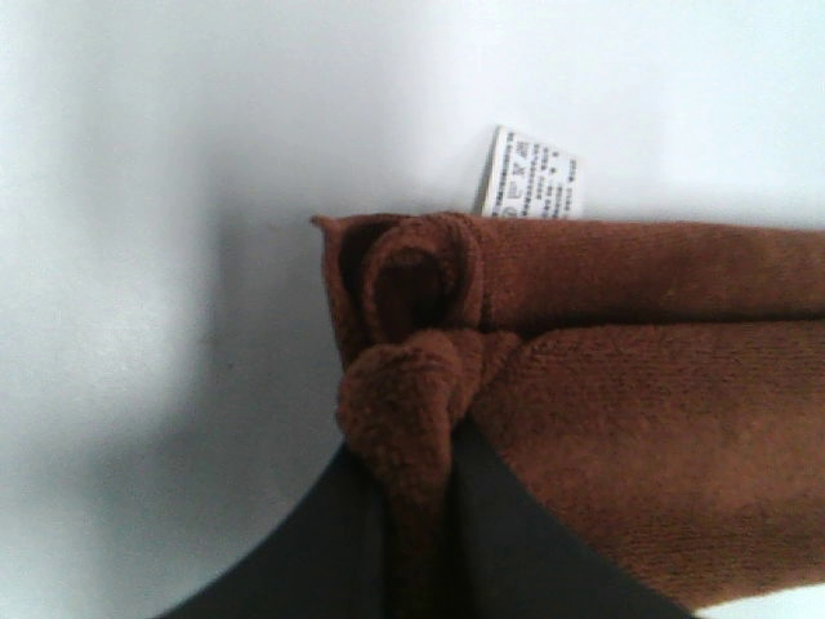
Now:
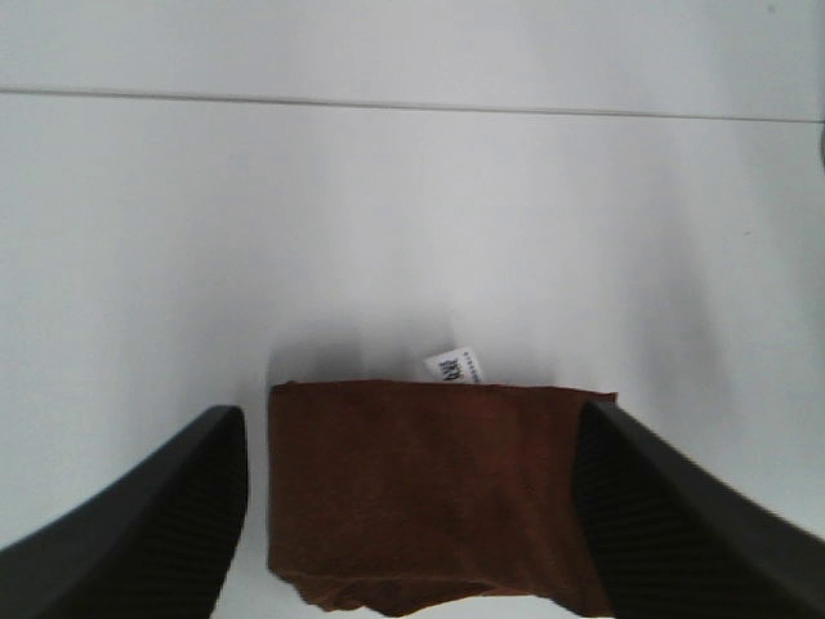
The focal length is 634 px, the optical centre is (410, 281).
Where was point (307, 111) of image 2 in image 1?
out of view
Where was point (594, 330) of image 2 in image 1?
out of view
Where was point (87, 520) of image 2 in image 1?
on the gripper
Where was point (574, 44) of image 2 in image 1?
out of view
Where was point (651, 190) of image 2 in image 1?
out of view
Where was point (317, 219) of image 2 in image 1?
out of view
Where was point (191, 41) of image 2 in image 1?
out of view
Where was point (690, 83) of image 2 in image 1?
out of view
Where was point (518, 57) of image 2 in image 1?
out of view
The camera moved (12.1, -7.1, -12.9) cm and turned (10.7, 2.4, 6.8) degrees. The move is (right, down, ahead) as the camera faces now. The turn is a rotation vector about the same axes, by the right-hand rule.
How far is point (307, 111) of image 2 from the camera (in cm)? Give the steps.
Same point in image 1: out of view, so can't triangulate
Depth ≈ 35.4 cm
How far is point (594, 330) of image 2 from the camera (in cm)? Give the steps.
Same point in image 1: out of view, so can't triangulate
Depth ≈ 38.2 cm
